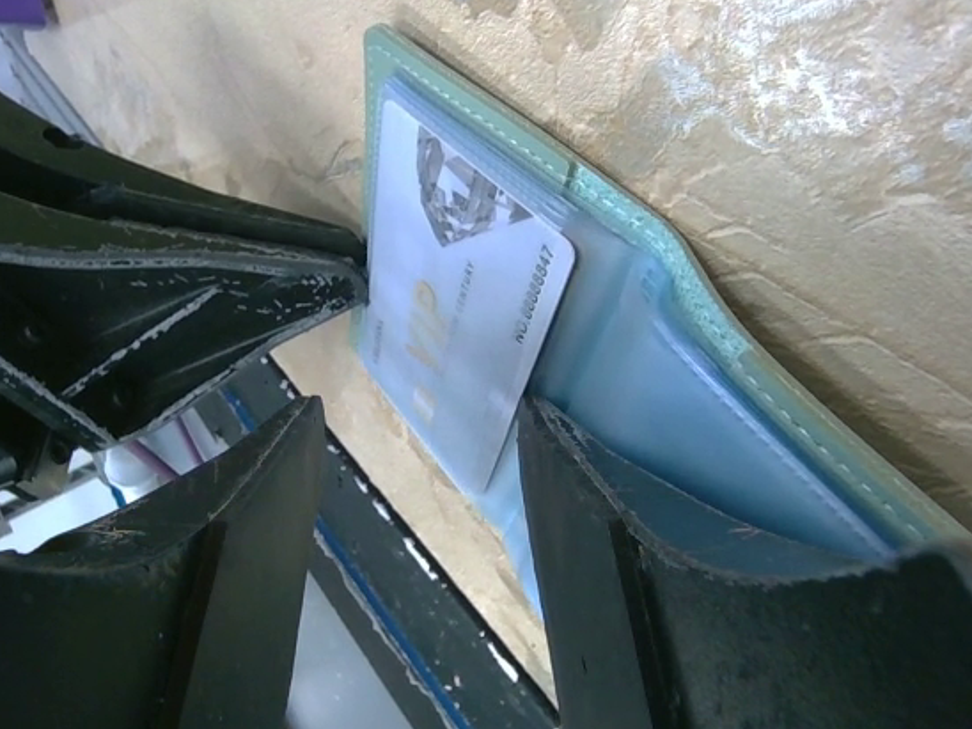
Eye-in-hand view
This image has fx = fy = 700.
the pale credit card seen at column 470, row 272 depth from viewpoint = 14.1 centimeters
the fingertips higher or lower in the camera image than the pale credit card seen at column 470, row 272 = lower
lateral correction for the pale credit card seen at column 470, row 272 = right 1.1 centimeters
